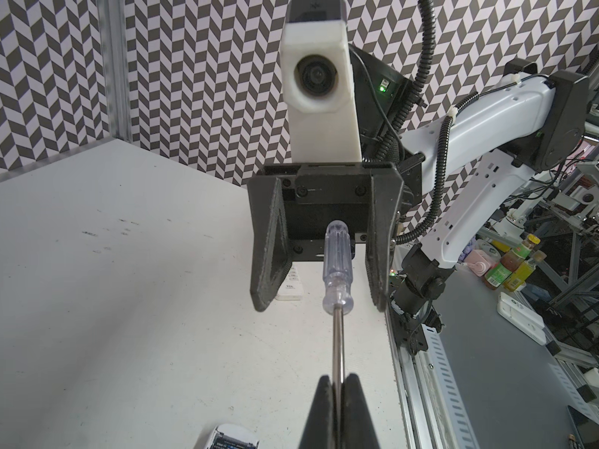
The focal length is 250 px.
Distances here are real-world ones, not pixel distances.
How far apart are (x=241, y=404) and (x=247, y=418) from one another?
0.056 ft

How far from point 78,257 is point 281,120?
1.625ft

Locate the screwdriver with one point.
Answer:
[339, 268]

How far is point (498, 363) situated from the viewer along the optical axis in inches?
19.14

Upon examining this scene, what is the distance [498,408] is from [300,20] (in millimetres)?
606

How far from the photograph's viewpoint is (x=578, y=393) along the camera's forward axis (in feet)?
1.574

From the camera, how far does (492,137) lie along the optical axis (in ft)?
0.958

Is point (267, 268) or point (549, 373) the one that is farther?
point (549, 373)

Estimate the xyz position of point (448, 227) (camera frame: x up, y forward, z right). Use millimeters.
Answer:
(-5, 421, 266)

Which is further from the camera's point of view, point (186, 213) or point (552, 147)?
point (186, 213)

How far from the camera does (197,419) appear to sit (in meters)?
0.285

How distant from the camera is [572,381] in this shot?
0.507m

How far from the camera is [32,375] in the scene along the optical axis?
284mm

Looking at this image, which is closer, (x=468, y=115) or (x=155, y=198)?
(x=468, y=115)

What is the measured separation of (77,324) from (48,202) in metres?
0.247

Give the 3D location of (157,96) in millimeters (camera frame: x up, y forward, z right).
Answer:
(296, 709, -349)

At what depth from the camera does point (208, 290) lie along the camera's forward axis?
423mm

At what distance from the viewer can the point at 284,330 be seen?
1.331 feet
